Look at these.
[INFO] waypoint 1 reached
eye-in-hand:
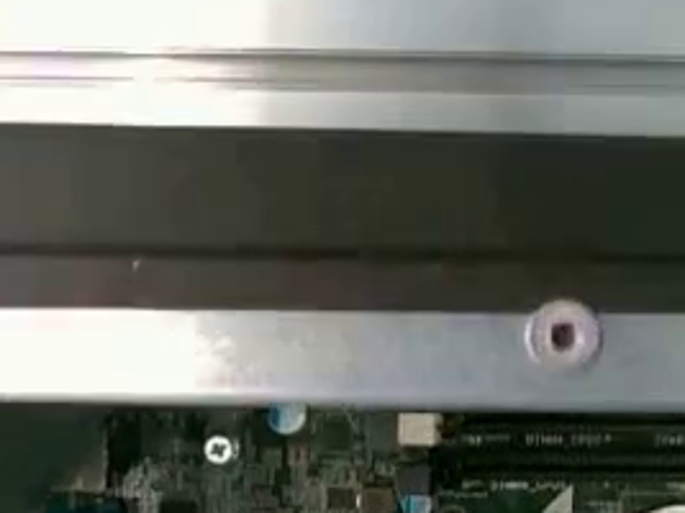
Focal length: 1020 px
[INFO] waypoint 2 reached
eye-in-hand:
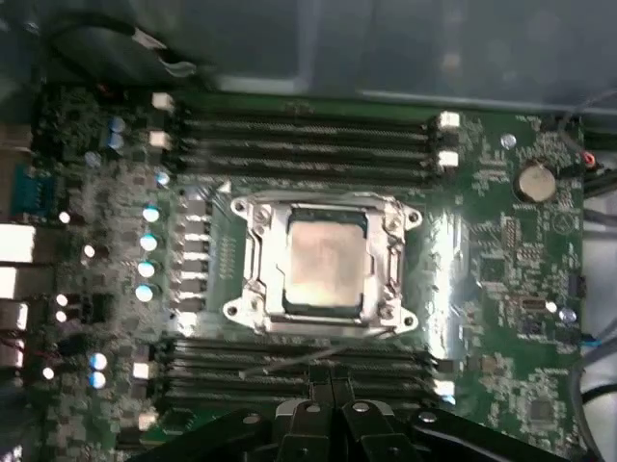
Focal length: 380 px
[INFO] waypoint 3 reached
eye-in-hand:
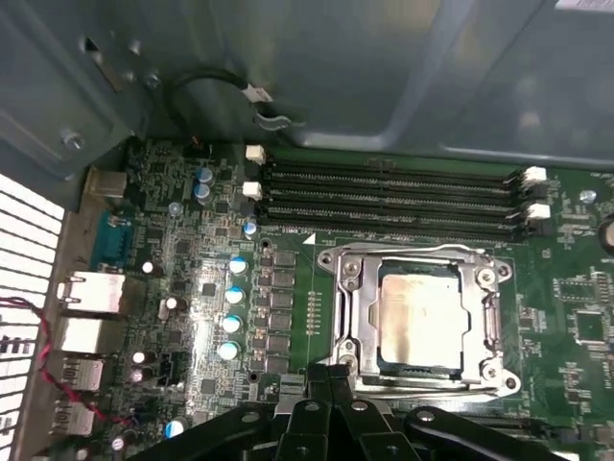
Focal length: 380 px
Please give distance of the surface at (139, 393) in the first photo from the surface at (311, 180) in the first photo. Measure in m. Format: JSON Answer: {"value_m": 0.018}
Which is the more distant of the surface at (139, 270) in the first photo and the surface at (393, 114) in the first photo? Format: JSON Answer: {"value": "surface at (393, 114) in the first photo"}
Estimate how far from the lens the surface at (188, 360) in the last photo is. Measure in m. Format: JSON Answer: {"value_m": 0.184}
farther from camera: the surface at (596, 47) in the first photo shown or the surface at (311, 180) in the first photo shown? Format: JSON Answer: {"value": "surface at (596, 47) in the first photo shown"}
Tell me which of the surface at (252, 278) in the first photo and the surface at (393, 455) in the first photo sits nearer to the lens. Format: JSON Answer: {"value": "surface at (252, 278) in the first photo"}
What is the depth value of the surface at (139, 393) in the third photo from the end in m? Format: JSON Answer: {"value_m": 0.070}
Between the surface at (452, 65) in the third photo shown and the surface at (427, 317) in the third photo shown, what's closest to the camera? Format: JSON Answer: {"value": "surface at (452, 65) in the third photo shown"}
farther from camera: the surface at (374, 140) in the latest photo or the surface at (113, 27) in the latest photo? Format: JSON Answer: {"value": "surface at (374, 140) in the latest photo"}
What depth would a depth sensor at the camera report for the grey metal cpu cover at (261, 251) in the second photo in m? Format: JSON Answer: {"value_m": 0.201}
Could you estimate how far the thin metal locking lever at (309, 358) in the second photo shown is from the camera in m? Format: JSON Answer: {"value_m": 0.200}
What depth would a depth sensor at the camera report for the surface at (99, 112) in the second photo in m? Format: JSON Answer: {"value_m": 0.208}
